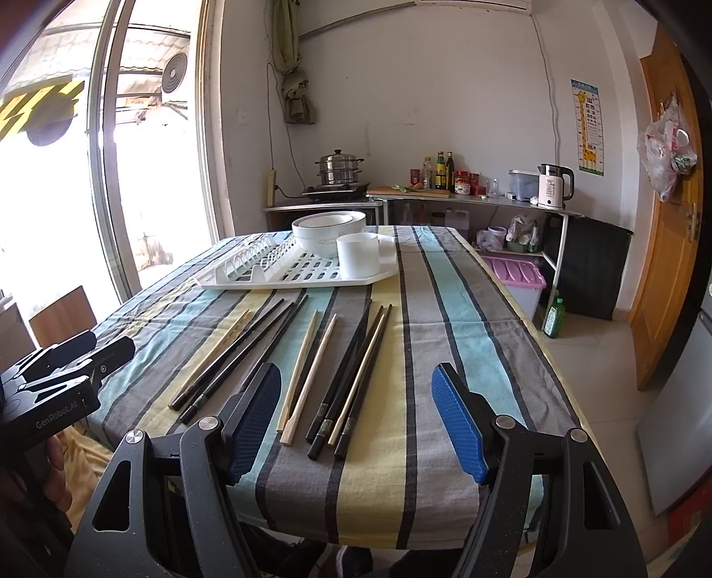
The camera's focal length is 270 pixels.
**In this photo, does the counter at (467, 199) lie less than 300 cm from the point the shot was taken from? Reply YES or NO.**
YES.

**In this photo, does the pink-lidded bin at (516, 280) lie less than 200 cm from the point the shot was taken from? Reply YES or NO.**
YES.

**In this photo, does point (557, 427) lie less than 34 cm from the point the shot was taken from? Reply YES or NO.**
YES.

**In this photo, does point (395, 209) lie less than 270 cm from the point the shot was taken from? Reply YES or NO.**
YES.

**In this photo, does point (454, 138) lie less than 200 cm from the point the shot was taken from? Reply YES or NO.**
YES.

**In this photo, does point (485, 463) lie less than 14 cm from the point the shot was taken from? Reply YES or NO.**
YES.

